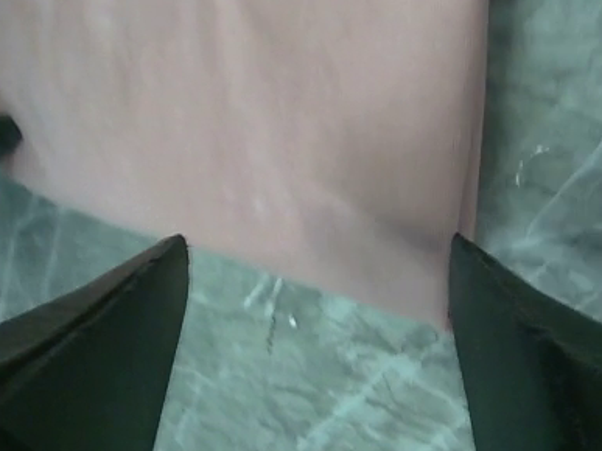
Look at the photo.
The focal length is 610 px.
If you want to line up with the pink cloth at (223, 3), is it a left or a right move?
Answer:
Left.
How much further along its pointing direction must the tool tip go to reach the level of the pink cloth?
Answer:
About 76 millimetres.
